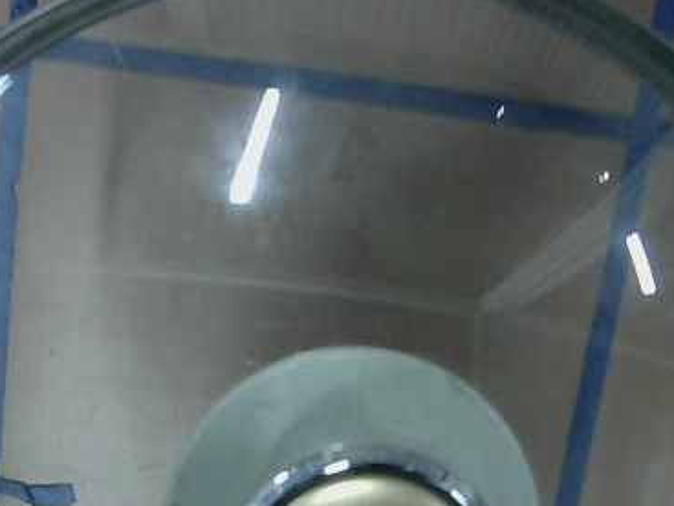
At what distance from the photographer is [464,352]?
340 millimetres

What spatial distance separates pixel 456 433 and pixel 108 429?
21.8cm

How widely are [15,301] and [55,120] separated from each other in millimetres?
73

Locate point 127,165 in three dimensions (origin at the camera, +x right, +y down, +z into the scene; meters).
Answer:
(-0.080, -0.033, 0.324)

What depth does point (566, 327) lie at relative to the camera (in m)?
0.340

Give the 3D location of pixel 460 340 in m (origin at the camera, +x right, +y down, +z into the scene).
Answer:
(0.049, 0.035, 0.339)

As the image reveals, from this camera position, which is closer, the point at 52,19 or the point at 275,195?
the point at 52,19

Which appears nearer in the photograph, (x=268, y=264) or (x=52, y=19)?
(x=52, y=19)

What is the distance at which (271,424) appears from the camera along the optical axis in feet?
0.486

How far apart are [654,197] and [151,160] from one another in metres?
0.192

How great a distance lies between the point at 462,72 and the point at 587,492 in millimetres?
176

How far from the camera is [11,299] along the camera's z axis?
1.075ft

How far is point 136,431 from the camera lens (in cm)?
33.4

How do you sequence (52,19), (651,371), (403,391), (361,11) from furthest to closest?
(651,371)
(361,11)
(52,19)
(403,391)

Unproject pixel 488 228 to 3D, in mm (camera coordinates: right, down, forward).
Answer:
(59, -9, 335)

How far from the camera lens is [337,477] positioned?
0.126 m

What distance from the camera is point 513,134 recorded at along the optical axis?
0.329 meters

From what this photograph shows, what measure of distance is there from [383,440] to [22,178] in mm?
226

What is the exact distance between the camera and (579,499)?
1.141ft

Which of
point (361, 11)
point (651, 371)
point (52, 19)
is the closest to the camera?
point (52, 19)

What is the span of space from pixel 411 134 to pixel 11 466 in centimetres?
20.7

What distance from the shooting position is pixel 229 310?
332 mm
